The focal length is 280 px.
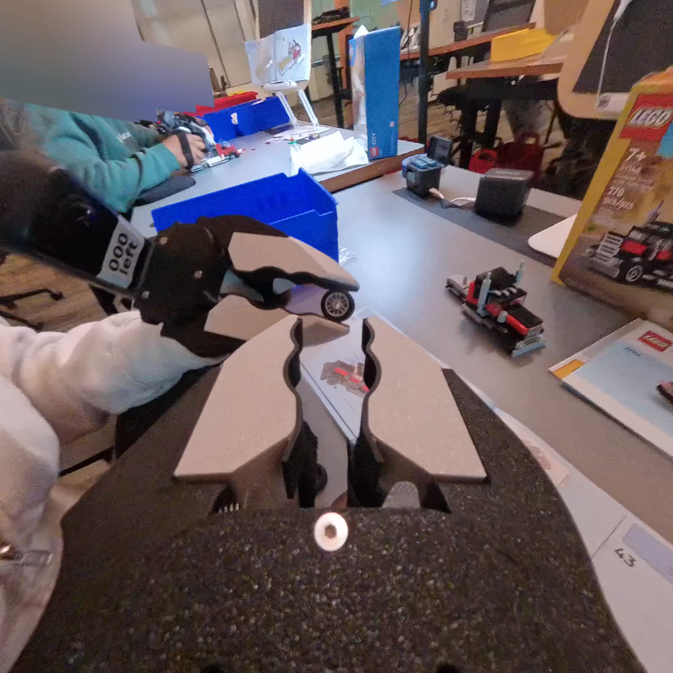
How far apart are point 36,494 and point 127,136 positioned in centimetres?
101.5

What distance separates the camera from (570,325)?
30.7cm

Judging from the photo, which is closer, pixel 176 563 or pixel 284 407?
pixel 176 563

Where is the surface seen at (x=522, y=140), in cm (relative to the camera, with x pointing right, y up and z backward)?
(135.9, 143.6, -206.8)

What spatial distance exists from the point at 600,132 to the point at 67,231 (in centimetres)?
264.6

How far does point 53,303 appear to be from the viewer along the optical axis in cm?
206.9

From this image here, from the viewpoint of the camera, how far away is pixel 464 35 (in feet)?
5.721

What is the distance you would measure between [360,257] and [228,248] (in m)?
0.316

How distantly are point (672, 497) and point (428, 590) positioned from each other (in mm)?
271

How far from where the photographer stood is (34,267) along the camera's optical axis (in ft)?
8.515

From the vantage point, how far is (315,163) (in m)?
0.703

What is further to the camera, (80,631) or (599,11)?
(599,11)

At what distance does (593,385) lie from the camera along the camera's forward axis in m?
0.252

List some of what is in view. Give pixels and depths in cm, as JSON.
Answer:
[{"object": "blue bin", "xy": [255, 207], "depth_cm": 53.8}, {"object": "partly built truck", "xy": [498, 309], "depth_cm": 29.1}, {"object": "instruction booklet", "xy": [342, 386], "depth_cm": 29.9}, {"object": "set box", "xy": [626, 189], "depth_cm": 25.8}]

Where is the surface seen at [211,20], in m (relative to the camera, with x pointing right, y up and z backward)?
(-1.908, 4.807, -4.300)

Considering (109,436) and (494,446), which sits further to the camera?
(109,436)

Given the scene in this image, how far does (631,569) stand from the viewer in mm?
172

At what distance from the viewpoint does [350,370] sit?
12.30 inches
